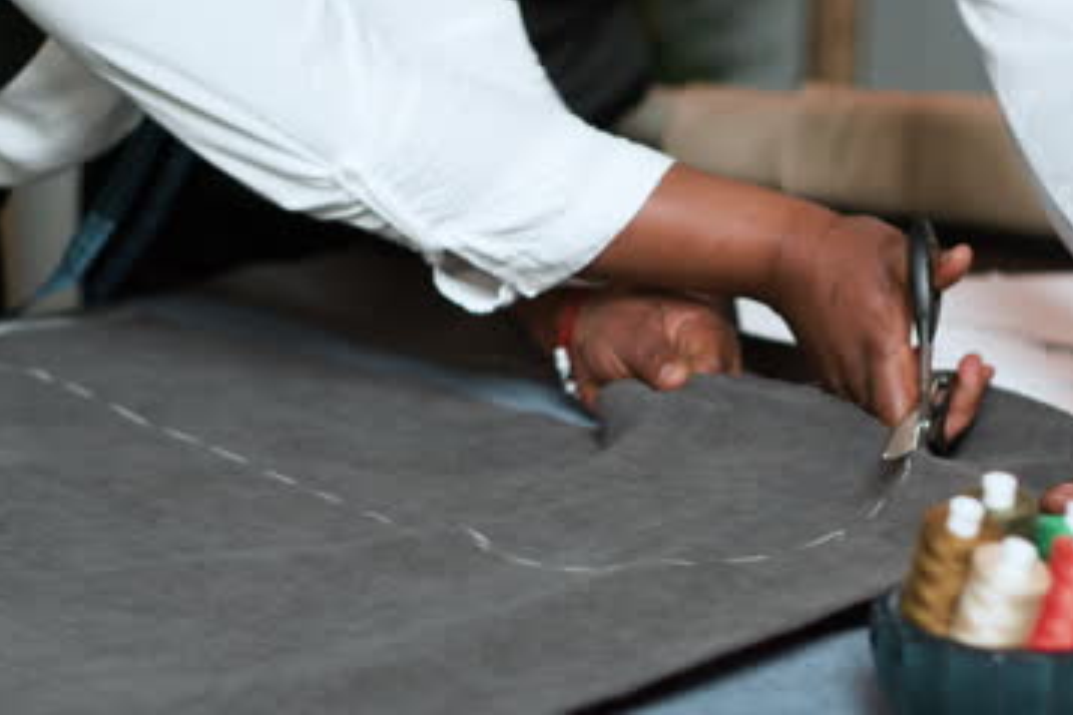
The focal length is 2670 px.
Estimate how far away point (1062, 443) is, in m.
1.62
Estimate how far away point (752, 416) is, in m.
1.64
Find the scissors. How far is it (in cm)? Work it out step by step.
Pixel: (927, 383)
Edges: (921, 452), (927, 220)
Apparent size = sqrt((927 - 921)**2 + (452 - 220)**2) = 232 px
Real size ~ 14.0 cm
Distance = focal length * real size / apparent size = 2670 * 14.0 / 232 = 161.1 cm
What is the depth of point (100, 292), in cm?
218.8
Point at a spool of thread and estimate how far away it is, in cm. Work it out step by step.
Pixel: (942, 563)
Edges: (921, 626), (963, 497)
Apparent size = sqrt((963 - 921)**2 + (626 - 497)**2) = 136 px
Real size ~ 6.1 cm
Distance = focal length * real size / apparent size = 2670 * 6.1 / 136 = 119.8 cm
